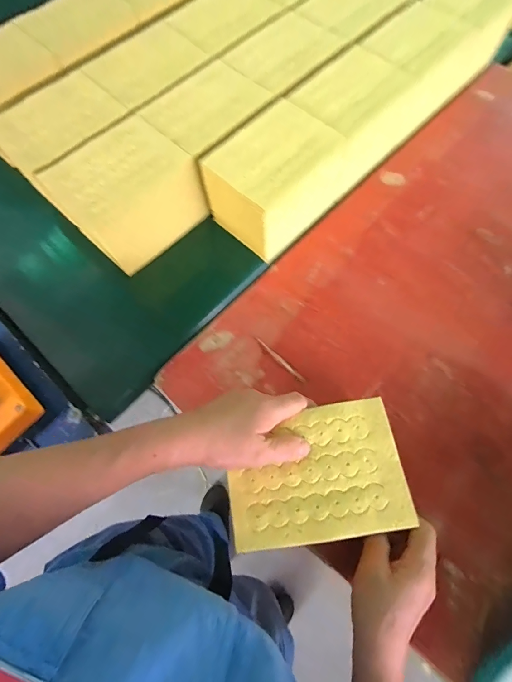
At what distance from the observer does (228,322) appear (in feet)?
1.644

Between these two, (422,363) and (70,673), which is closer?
(70,673)

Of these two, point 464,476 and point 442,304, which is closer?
point 464,476

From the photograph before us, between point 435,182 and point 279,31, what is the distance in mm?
342

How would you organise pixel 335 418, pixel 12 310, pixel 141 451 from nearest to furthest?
pixel 141 451 < pixel 335 418 < pixel 12 310

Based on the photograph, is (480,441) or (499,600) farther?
(480,441)

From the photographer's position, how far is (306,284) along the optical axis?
52.3 cm

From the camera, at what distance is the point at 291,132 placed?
18.45 inches

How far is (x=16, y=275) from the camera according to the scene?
515 mm

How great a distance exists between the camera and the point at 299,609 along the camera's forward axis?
1061 millimetres

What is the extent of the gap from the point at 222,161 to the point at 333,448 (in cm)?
36.9

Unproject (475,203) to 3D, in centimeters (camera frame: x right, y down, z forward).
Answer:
(35.2, -22.0, 56.0)

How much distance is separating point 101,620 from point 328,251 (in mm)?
498

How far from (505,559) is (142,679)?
0.400 metres

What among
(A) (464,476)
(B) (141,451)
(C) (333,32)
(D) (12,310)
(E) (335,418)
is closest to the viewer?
(B) (141,451)

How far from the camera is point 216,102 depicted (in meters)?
0.503

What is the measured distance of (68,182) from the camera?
44.9 centimetres

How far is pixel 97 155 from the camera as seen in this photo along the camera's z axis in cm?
46.1

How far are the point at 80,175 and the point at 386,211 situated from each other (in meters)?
0.451

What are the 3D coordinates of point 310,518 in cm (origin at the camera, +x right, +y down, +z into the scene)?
(4.8, 15.8, 31.0)

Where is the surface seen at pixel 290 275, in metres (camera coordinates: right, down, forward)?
(0.052, -0.100, 0.530)

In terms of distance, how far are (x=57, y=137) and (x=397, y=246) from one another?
0.506 metres

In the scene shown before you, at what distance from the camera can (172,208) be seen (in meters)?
0.497
